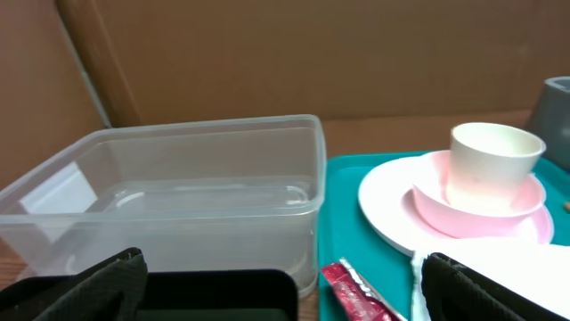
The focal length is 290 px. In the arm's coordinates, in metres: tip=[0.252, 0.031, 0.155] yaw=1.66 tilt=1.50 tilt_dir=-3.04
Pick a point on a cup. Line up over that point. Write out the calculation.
Cup: at (490, 165)
Spot straight below the gripper: below the picture
Error right in the picture ~ 0.186 m
Error up in the picture ~ 0.167 m
Picture right, in the arm's axes = (cos(yaw), sin(yaw)) = (cos(1.66), sin(1.66)) = (-0.089, 0.996)
Picture up, in the arm's axes = (-sin(yaw), cos(yaw)) = (-0.996, -0.089)
Move = error right * picture right + error up * picture up = 0.186 * (-0.089, 0.996) + 0.167 * (-0.996, -0.089) = (-0.183, 0.170) m
Target = tip + move = (0.252, 0.031) + (-0.183, 0.170) = (0.069, 0.201) m
Length of the move = sqrt((-0.183)**2 + 0.170**2) = 0.250 m
Lined up already (within 0.02 m)? 0.250 >= 0.02, so no
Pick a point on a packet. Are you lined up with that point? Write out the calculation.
Packet: at (357, 290)
Spot straight below the gripper: below the picture
Error right in the picture ~ 0.046 m
Error up in the picture ~ 0.085 m
Picture right, in the arm's axes = (cos(yaw), sin(yaw)) = (cos(1.66), sin(1.66)) = (-0.089, 0.996)
Picture up, in the arm's axes = (-sin(yaw), cos(yaw)) = (-0.996, -0.089)
Move = error right * picture right + error up * picture up = 0.046 * (-0.089, 0.996) + 0.085 * (-0.996, -0.089) = (-0.089, 0.038) m
Target = tip + move = (0.252, 0.031) + (-0.089, 0.038) = (0.163, 0.069) m
Length of the move = sqrt((-0.089)**2 + 0.038**2) = 0.097 m
Lined up (within 0.02 m)? 0.097 >= 0.02, so no
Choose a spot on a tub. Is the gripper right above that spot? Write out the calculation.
Tub: at (178, 193)
Spot straight below the gripper: below the picture
Error right in the picture ~ -0.177 m
Error up in the picture ~ 0.283 m
Picture right, in the arm's axes = (cos(yaw), sin(yaw)) = (cos(1.66), sin(1.66)) = (-0.089, 0.996)
Picture up, in the arm's axes = (-sin(yaw), cos(yaw)) = (-0.996, -0.089)
Move = error right * picture right + error up * picture up = -0.177 * (-0.089, 0.996) + 0.283 * (-0.996, -0.089) = (-0.266, -0.201) m
Target = tip + move = (0.252, 0.031) + (-0.266, -0.201) = (-0.014, -0.170) m
Length of the move = sqrt((-0.266)**2 + (-0.201)**2) = 0.333 m
Lined up (within 0.02 m)? 0.333 >= 0.02, so no
